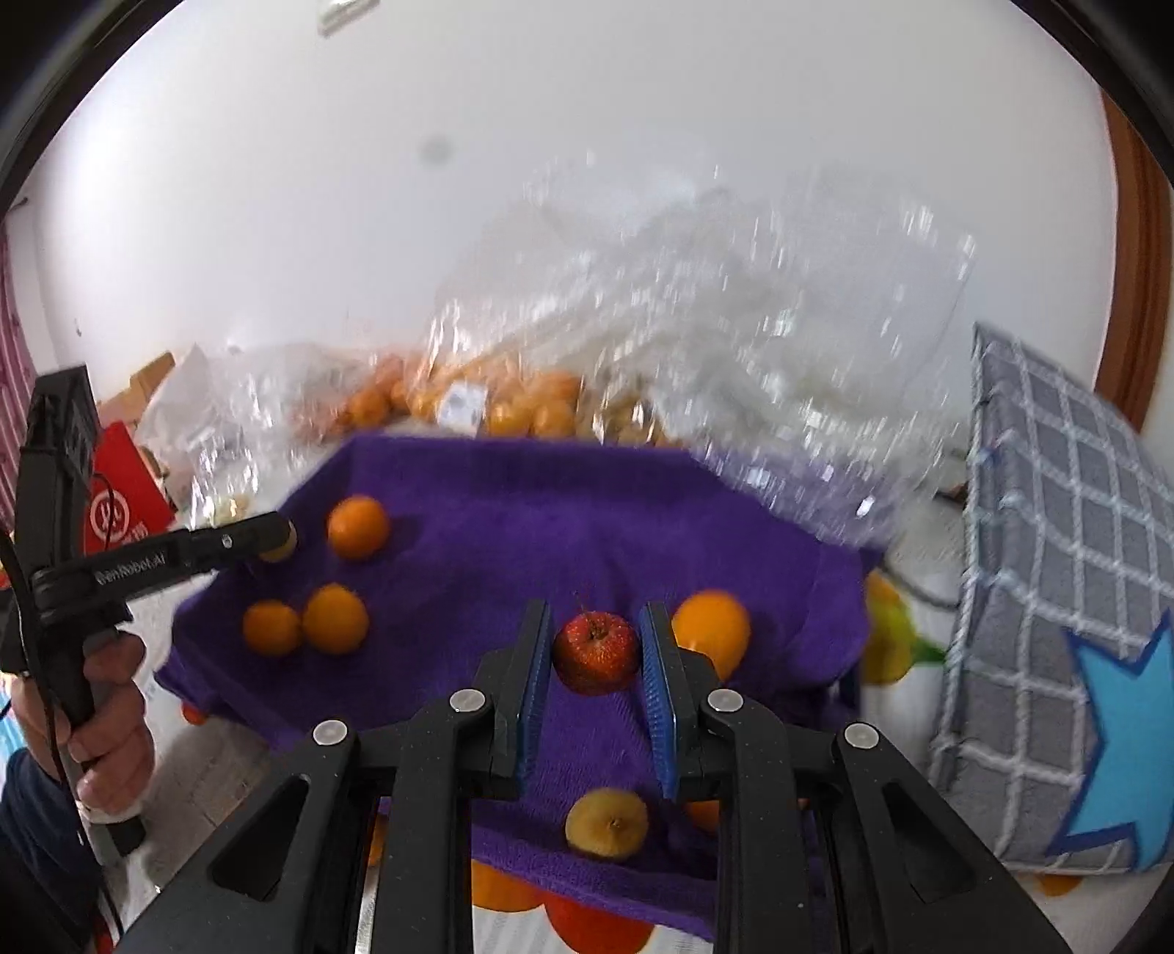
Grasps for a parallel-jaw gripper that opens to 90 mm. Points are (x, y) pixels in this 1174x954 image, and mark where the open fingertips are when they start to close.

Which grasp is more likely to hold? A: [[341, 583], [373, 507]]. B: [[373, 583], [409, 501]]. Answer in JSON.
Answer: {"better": "A", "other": "slips"}

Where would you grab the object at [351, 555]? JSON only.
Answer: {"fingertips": [[315, 546], [422, 528]]}

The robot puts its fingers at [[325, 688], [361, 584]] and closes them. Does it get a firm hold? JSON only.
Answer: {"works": true}

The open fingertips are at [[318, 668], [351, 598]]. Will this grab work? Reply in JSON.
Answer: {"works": true}

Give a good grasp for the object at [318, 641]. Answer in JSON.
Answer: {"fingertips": [[305, 667], [382, 599]]}

